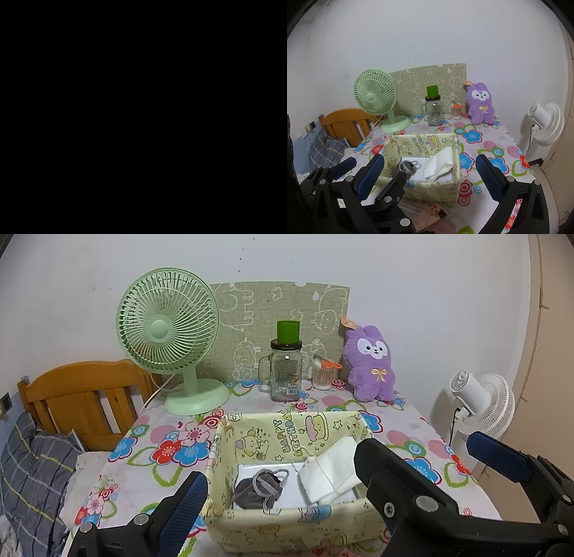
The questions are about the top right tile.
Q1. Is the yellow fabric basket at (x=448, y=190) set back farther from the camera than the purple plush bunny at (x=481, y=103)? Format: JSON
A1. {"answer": false}

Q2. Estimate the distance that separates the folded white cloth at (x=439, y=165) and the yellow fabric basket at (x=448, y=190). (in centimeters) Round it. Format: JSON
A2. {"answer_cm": 8}

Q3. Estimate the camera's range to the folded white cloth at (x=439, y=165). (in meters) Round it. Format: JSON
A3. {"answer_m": 0.25}

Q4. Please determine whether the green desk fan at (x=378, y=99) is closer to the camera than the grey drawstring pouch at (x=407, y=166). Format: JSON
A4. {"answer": false}

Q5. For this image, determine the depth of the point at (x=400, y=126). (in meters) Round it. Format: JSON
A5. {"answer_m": 0.55}

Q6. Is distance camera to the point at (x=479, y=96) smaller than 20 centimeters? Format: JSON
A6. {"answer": false}

